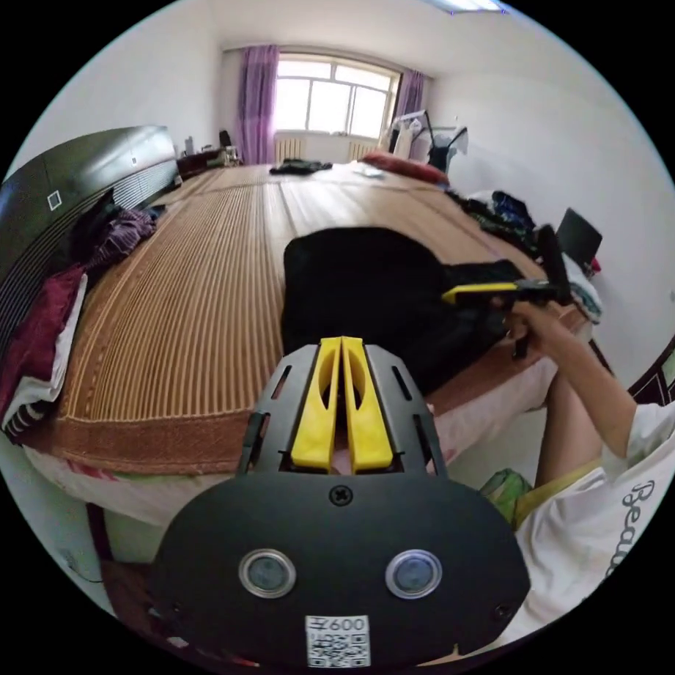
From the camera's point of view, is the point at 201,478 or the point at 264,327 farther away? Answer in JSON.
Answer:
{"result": "point at 264,327"}
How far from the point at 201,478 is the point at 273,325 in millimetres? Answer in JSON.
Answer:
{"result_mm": 282}
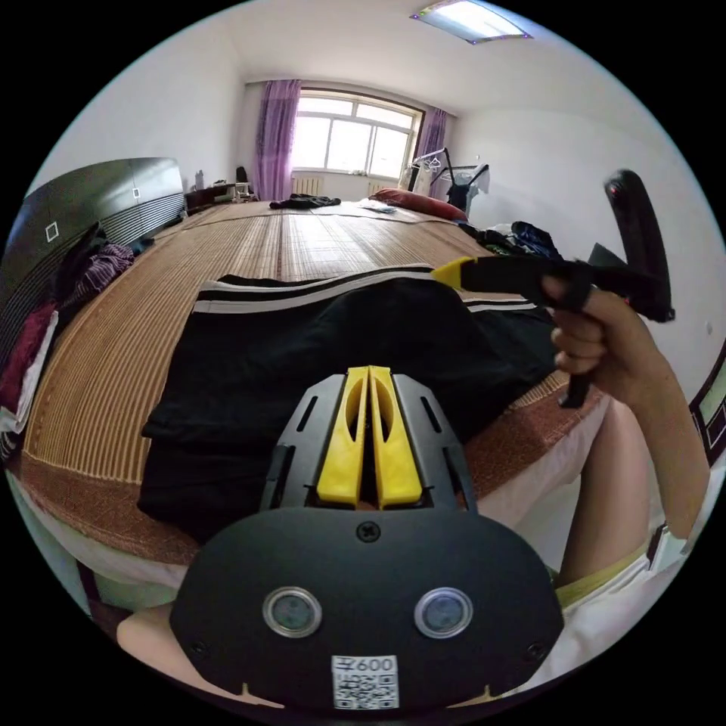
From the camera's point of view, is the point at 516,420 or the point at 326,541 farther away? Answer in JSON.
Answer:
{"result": "point at 516,420"}
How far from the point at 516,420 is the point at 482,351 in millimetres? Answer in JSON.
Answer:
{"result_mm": 124}
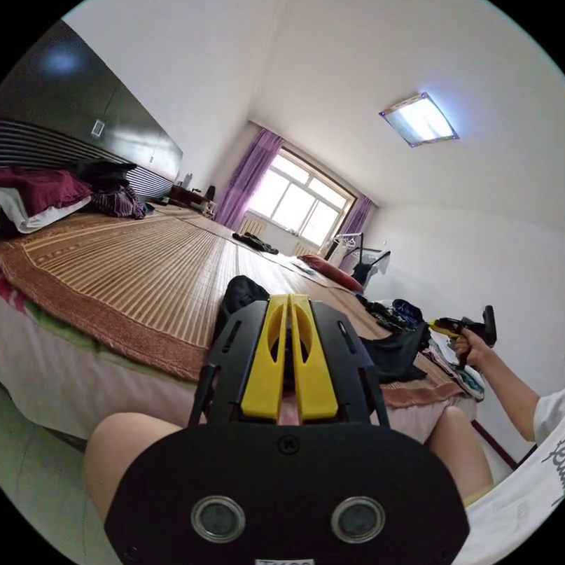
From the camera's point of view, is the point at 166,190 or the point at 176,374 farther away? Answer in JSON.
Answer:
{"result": "point at 166,190"}
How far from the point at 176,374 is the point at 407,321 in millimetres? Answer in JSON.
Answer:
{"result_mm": 1691}
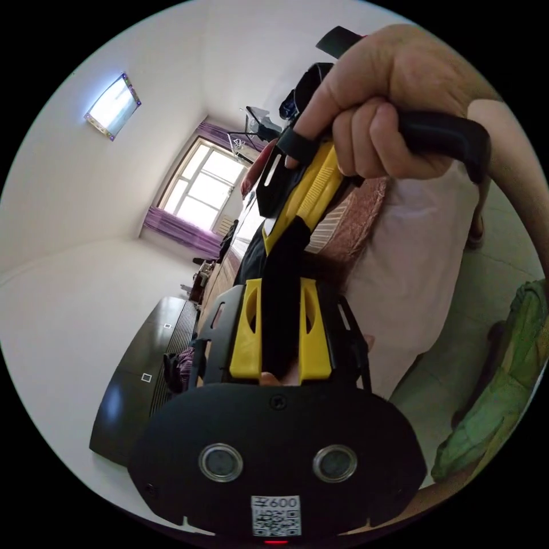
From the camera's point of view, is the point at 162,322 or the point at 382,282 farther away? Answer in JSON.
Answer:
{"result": "point at 162,322"}
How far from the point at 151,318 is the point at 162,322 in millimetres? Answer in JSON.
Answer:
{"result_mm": 205}
